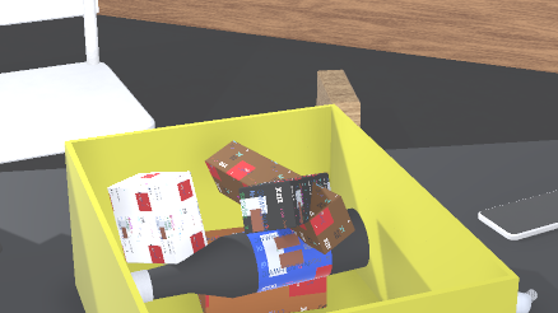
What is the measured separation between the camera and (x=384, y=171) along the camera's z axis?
1.143 m

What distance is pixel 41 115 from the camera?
7.556 feet

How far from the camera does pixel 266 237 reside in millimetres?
1094

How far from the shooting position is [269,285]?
109.6 cm

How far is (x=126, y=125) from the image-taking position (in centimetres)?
225.4

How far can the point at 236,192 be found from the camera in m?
1.173
